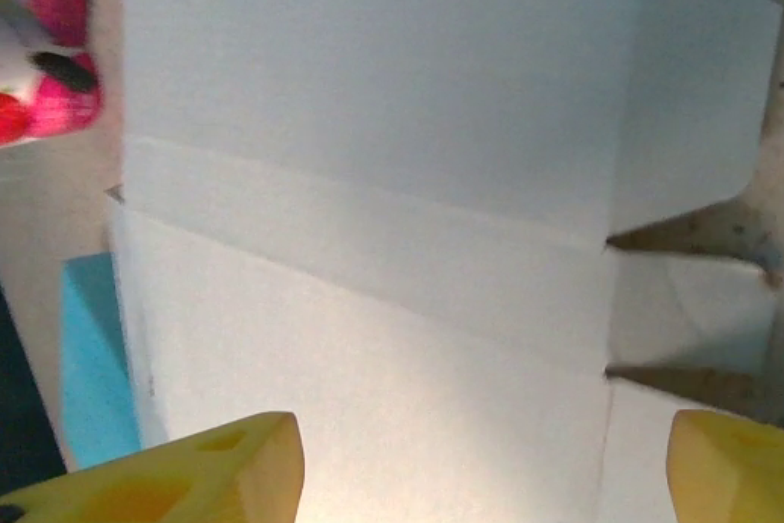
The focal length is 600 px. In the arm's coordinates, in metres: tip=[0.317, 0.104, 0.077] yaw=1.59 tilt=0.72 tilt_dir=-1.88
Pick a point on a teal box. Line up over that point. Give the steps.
Teal box: at (100, 426)
Going straight down, the gripper lands at: (652, 319)
Gap right in the picture ≈ -0.358 m
Gap up in the picture ≈ -0.164 m
Picture right, in the arm's axes = (cos(yaw), sin(yaw)) = (cos(1.59), sin(1.59)) = (-0.019, 1.000)
Picture up, in the arm's axes = (-sin(yaw), cos(yaw)) = (-1.000, -0.019)
Move = gap right × picture right + gap up × picture up = -0.358 × (-0.019, 1.000) + (-0.164) × (-1.000, -0.019) = (0.171, -0.355) m
New position = tip + move = (0.317, 0.104) + (0.171, -0.355) = (0.488, -0.251) m
Distance to move = √(0.171² + (-0.355)²) = 0.394 m
Lined up before moving (within 0.02 m)? 0.394 ≥ 0.02, so no
